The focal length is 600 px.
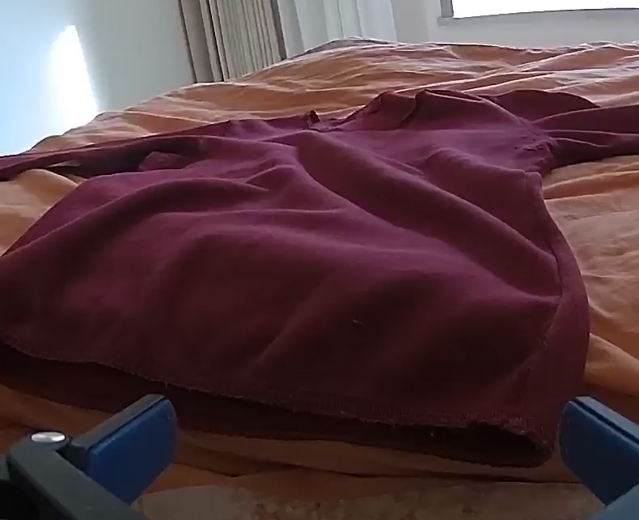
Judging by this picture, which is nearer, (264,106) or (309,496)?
(309,496)

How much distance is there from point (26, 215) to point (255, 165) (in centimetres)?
19.8

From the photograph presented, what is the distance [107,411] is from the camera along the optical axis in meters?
0.342

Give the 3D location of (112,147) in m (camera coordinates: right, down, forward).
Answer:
(-0.225, -0.121, 0.613)

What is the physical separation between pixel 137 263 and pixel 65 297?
5.5 cm

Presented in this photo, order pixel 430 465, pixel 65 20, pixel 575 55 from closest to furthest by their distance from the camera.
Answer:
1. pixel 430 465
2. pixel 575 55
3. pixel 65 20

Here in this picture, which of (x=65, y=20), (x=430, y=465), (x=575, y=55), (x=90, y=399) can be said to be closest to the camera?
(x=430, y=465)

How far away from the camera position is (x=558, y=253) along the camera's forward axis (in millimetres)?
290

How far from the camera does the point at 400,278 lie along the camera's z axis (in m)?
0.286

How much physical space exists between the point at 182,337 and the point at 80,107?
227.2cm

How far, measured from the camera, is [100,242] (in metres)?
0.406

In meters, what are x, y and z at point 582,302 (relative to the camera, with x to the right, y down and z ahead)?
(0.118, 0.019, 0.251)

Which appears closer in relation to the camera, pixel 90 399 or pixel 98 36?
pixel 90 399

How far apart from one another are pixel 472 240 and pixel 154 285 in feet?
0.606

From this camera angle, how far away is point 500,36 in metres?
2.699

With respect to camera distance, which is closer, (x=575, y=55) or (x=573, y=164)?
(x=573, y=164)

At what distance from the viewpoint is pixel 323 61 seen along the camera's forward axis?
87.7 centimetres

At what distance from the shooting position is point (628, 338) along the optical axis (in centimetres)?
24.4

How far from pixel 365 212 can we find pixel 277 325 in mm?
124

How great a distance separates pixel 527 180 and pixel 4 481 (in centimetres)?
33.5

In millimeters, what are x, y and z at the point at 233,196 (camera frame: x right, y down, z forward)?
(-64, -47, 441)

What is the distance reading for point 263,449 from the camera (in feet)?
0.984

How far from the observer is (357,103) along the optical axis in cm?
76.6
